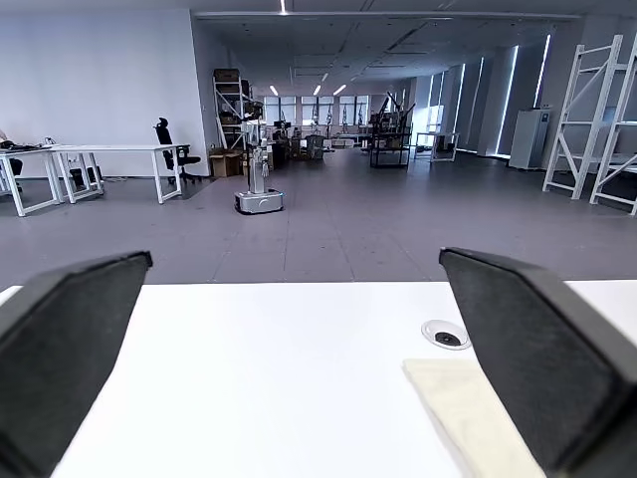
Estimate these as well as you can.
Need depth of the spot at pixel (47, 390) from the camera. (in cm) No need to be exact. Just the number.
5
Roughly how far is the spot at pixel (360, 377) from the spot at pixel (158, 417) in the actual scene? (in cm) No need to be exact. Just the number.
21
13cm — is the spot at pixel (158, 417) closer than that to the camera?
No
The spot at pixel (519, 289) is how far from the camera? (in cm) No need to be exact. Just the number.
6
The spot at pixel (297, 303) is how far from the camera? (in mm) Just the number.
483
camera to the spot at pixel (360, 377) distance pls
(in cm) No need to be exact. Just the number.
34
